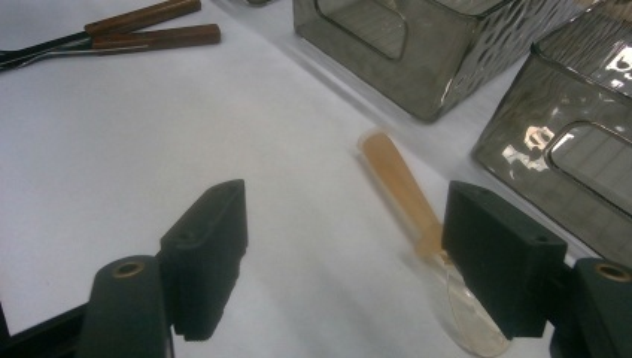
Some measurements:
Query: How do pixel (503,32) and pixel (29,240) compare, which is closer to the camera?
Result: Pixel (29,240)
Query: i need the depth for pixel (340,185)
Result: 7.5 in
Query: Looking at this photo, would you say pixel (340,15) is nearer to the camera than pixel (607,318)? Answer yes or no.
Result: No
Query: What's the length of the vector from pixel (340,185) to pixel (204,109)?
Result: 4.4 in
